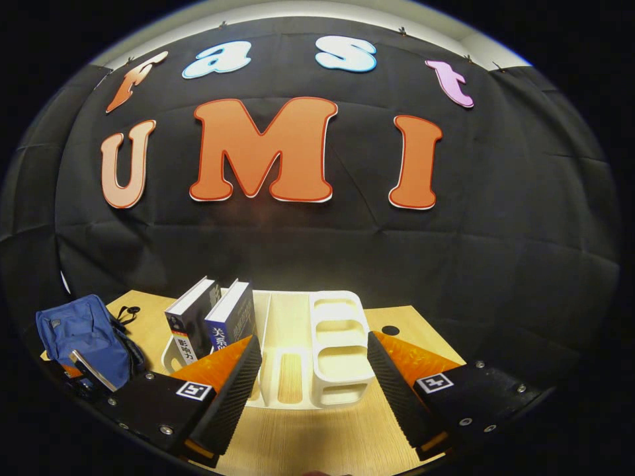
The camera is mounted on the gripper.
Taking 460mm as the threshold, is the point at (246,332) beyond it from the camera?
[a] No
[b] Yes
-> a
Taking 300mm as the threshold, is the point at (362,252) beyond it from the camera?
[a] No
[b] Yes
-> b
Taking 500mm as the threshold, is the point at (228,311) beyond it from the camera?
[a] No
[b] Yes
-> a
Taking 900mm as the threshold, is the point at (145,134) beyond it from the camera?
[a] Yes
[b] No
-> b
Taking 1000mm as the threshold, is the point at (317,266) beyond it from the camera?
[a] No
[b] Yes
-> a
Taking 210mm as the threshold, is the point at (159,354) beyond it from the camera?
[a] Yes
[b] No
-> a
